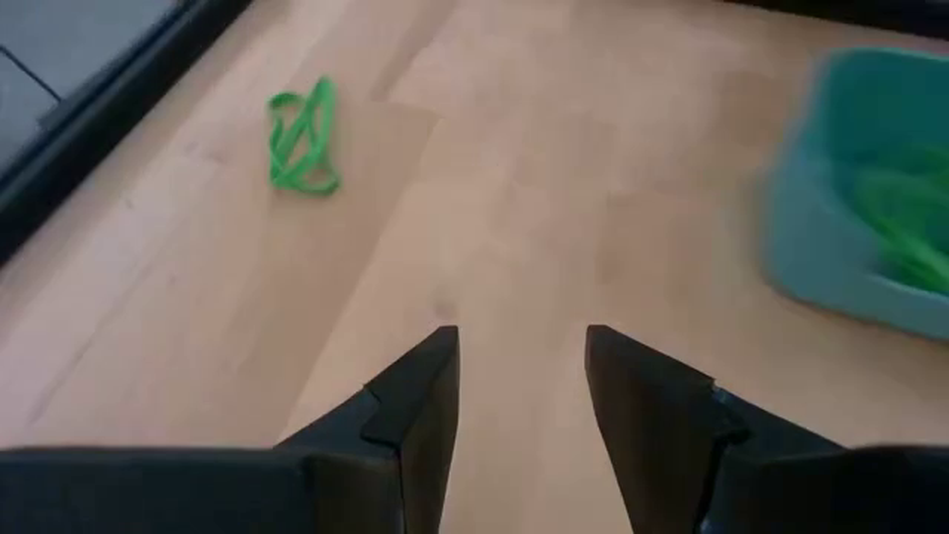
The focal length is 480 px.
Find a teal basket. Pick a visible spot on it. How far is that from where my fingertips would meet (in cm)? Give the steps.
Where the fingertips would meet: pixel (523, 355), depth ≈ 11.0 cm
Teal basket: pixel (878, 111), depth ≈ 21.5 cm
Forward = object depth - fingertip depth = 21.5 - 11.0 = 10.5 cm
Right of the fingertips ≈ 17.1 cm
Down from the fingertips ≈ -9.1 cm
Straight-line distance = √(forward² + right² + down²) = √(10.5² + 17.1² + (-9.1)²) = 22.0 cm
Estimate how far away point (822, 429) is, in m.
0.181
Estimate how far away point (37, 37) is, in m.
0.284
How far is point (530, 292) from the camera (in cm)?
21.0
